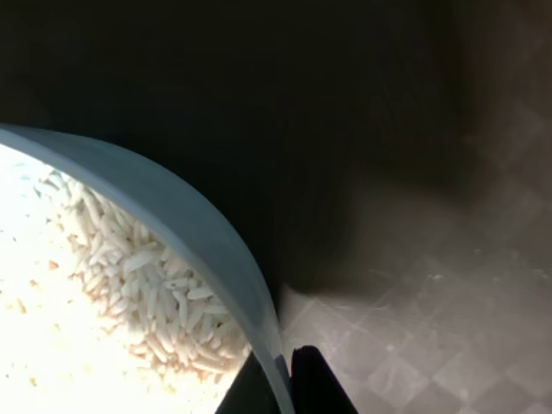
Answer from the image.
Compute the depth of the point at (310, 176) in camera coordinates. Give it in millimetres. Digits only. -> 103
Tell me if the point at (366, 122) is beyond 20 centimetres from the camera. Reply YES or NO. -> NO.
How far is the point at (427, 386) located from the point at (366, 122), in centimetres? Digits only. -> 6.9
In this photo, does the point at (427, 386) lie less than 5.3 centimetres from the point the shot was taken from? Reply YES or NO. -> NO.
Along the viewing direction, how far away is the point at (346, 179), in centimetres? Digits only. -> 10.3
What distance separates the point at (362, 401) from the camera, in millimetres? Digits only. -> 121
